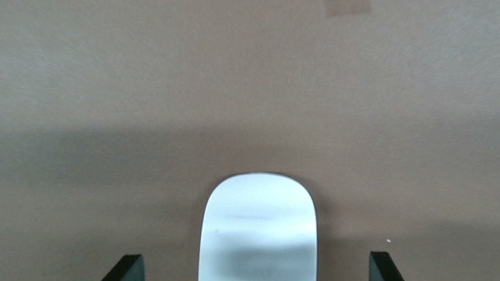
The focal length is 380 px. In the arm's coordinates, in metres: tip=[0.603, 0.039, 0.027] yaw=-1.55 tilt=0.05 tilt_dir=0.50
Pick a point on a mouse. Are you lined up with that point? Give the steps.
Mouse: at (258, 262)
Going straight down, the gripper lands at: (262, 240)
Error right in the image ≈ -0.003 m
Error up in the image ≈ -0.012 m
Image right, in the arm's axes = (cos(yaw), sin(yaw)) = (cos(-1.55), sin(-1.55)) = (0.021, -1.000)
Image up, in the arm's axes = (-sin(yaw), cos(yaw)) = (1.000, 0.021)
Move = error right × image right + error up × image up = -0.003 × (0.021, -1.000) + (-0.012) × (1.000, 0.021) = (-0.012, 0.003) m
New position = tip + move = (0.603, 0.039) + (-0.012, 0.003) = (0.591, 0.042) m
Length of the move = √((-0.012)² + 0.003²) = 0.012 m
Lined up (within 0.02 m)? 0.012 < 0.02, so yes
